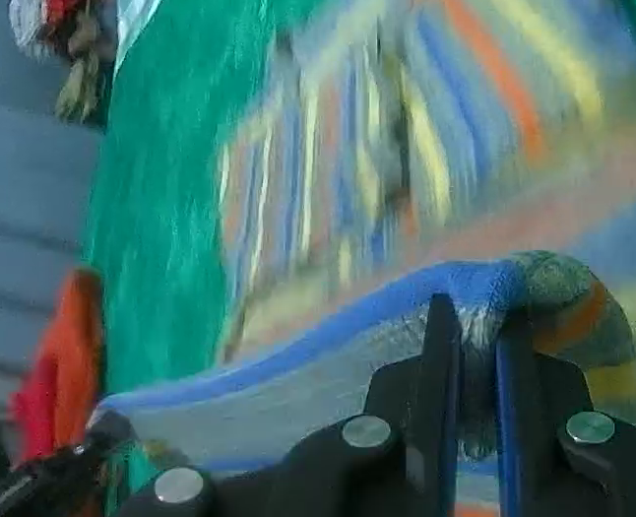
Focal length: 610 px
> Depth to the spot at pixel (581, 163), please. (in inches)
7.6 in.
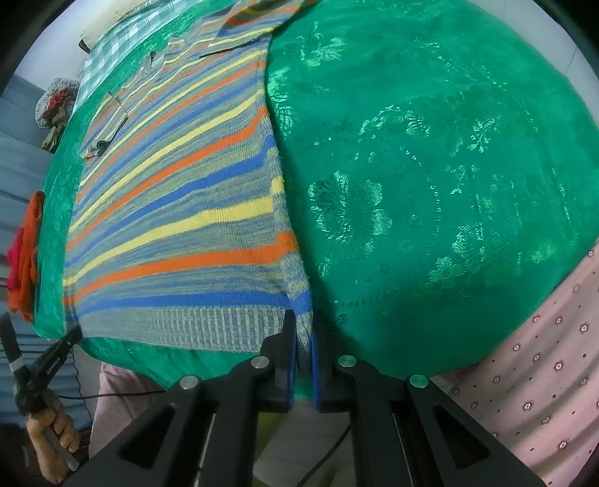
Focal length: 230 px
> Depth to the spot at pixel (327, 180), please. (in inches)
4.8 in.
